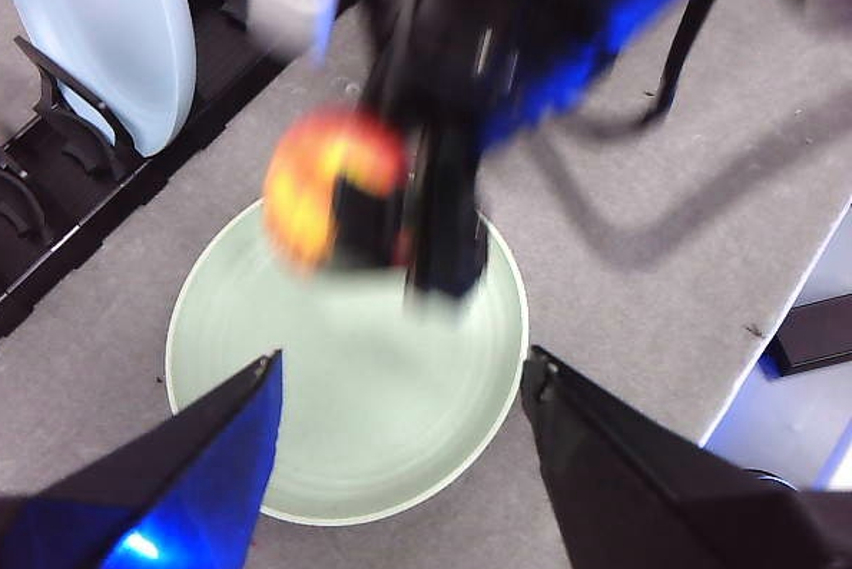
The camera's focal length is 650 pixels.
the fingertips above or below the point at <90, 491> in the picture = above
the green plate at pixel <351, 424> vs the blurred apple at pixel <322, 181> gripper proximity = the blurred apple
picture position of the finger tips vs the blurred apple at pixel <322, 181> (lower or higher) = lower
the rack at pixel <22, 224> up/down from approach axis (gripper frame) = 7.2 centimetres down
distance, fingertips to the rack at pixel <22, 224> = 39.7 centimetres
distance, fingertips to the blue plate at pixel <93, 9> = 39.3 centimetres
